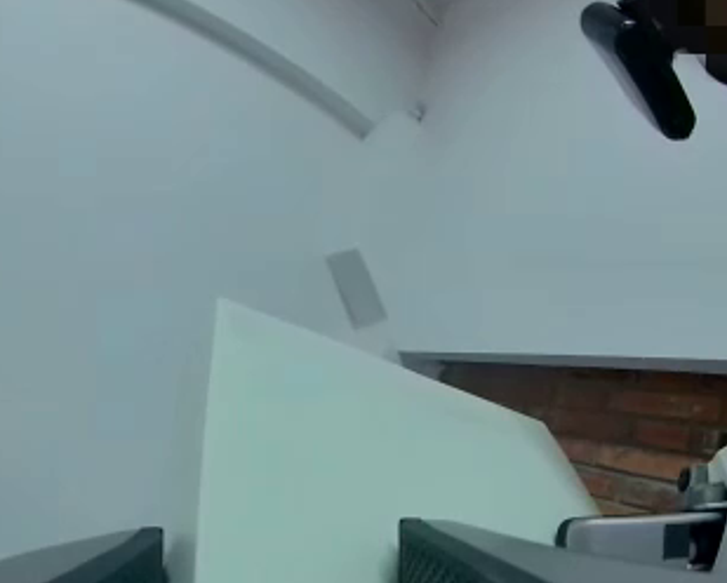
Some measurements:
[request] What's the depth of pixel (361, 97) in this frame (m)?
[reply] 1.209 meters
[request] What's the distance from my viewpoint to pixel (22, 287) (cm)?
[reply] 53.3 centimeters
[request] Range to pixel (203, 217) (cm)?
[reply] 83.4 centimeters
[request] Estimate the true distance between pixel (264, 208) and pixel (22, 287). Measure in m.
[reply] 0.633 meters
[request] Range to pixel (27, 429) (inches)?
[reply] 19.2 inches
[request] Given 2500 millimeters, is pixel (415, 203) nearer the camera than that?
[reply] yes
